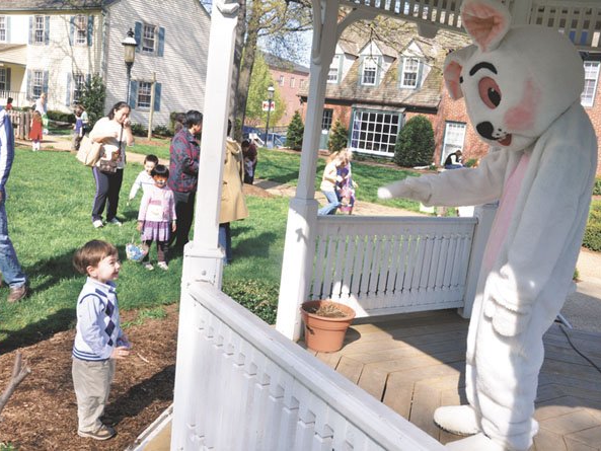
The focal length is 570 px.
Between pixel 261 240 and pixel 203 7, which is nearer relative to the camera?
pixel 261 240

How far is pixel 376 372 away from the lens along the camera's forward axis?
13.2ft

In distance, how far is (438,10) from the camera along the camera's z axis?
4.79 metres

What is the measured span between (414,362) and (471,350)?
137 cm

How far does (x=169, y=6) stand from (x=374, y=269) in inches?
1158

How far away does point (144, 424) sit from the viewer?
151 inches

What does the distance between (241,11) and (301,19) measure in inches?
165

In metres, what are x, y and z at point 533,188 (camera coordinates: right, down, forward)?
(1.04, -0.17, 2.55)

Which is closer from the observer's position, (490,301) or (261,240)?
(490,301)

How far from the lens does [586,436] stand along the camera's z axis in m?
3.34

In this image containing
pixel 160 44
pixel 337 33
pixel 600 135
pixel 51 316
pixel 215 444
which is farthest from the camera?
pixel 160 44

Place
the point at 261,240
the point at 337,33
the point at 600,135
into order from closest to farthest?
the point at 337,33 → the point at 261,240 → the point at 600,135

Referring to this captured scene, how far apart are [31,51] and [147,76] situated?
725cm

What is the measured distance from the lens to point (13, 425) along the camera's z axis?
11.7ft

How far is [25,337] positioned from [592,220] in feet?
40.2

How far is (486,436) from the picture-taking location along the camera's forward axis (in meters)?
2.80

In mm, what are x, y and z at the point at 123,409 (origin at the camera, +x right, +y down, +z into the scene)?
(-1235, 1285, 3973)

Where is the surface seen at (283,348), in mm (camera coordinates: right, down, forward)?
(-63, 450, 2097)

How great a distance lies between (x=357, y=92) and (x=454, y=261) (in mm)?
27637

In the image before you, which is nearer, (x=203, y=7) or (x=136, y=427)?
(x=136, y=427)

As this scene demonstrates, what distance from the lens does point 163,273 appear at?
659 cm

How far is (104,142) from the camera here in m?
7.93

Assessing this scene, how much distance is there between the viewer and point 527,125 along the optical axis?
265 cm
